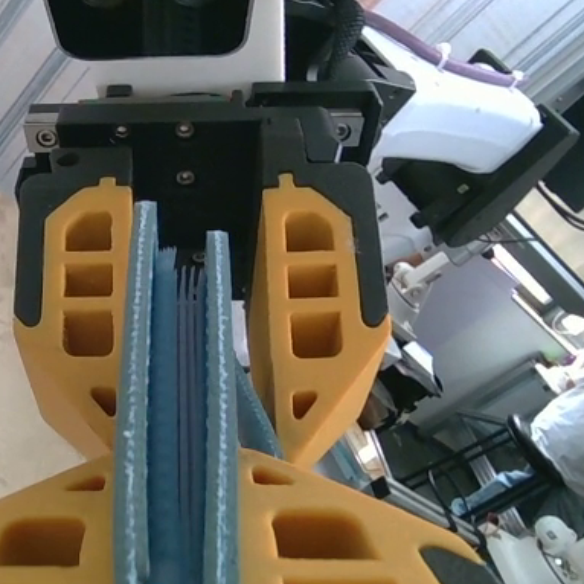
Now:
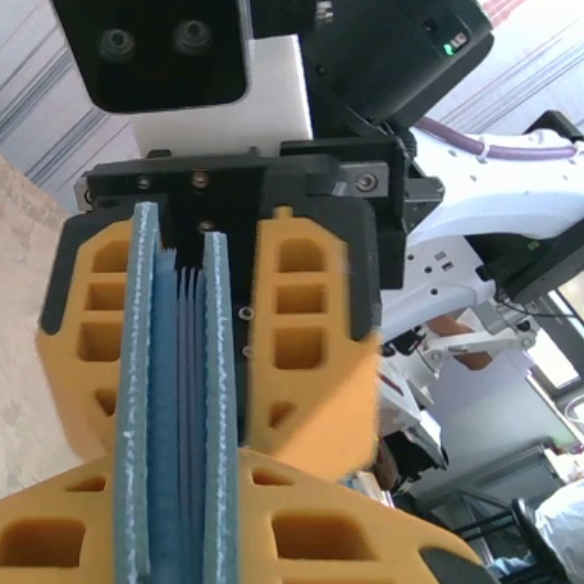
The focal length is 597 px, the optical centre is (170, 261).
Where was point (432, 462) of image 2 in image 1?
[426, 392]
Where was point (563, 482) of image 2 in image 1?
[555, 393]
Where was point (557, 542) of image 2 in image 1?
[552, 451]
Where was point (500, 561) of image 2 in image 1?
[502, 476]
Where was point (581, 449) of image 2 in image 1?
[572, 359]
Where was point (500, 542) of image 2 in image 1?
[502, 456]
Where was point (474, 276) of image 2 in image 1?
[409, 224]
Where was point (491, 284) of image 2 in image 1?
[426, 230]
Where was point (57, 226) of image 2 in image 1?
[3, 213]
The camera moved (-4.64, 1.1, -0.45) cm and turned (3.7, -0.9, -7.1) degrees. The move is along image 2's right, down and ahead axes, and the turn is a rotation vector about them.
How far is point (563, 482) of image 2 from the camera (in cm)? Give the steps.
Match in image 1: (555, 393)
Lens distortion: small
With the camera's turn undone = (555, 393) rotated by (-3.7, 0.9, 7.1) degrees = (554, 485)
Shift in x = 554 − 563 = -9 px, too small to triangulate
Estimated depth ≈ 269.5 cm
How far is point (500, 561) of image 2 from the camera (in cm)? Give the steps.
Match in image 1: (502, 476)
Lens distortion: small
With the camera's turn undone = (502, 476) rotated by (-3.7, 0.9, 7.1) degrees = (491, 565)
Shift in x = 491 − 500 = -9 px, too small to triangulate
Estimated depth ≈ 260.5 cm
